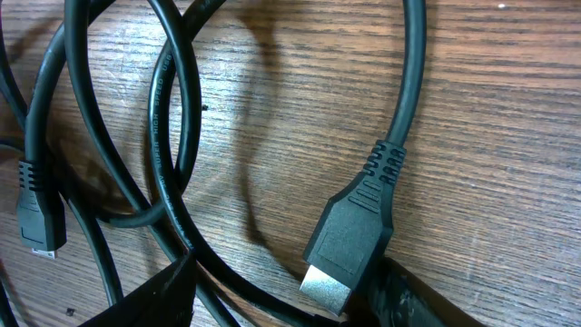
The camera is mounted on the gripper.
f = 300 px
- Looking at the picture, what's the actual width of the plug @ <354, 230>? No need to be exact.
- Approx. 2cm.
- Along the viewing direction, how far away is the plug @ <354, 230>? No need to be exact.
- Approx. 9cm.
